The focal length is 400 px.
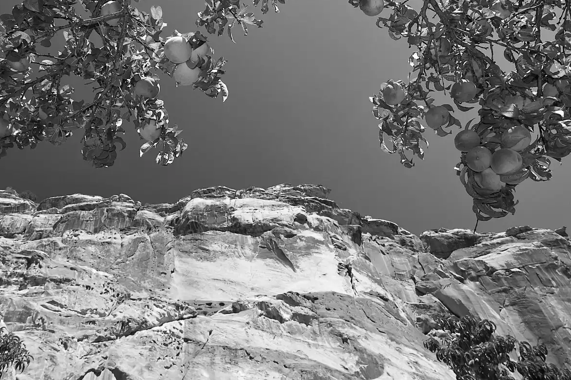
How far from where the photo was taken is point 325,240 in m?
34.1

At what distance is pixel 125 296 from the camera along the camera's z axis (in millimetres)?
24684

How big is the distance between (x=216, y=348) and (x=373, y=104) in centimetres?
2110

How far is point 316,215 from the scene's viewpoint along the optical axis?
37.5m

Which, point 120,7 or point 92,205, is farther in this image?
point 92,205

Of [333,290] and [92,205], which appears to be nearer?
[333,290]

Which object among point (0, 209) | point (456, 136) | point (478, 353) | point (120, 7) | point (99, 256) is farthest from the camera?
point (0, 209)

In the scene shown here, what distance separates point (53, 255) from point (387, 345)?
865 inches

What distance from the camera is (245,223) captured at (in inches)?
1353

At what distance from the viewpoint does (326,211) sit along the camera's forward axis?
39337 millimetres

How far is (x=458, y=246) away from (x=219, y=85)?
140ft

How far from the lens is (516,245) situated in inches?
1469

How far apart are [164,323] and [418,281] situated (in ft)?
69.5

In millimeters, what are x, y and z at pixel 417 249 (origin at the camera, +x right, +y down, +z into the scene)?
(12499, 5507, 39022)

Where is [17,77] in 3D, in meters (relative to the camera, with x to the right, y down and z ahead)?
(-1.47, -0.62, 2.10)

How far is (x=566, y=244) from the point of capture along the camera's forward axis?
36861 millimetres

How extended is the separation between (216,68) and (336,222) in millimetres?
36523

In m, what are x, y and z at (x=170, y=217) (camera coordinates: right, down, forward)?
(-10.00, 2.30, 34.85)

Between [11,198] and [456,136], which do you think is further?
[11,198]

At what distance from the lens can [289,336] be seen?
2309 cm

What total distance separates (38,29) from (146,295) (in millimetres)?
25652

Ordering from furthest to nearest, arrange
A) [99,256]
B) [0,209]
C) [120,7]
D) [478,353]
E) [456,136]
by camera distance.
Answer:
[0,209]
[99,256]
[478,353]
[120,7]
[456,136]

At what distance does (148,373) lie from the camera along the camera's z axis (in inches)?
765
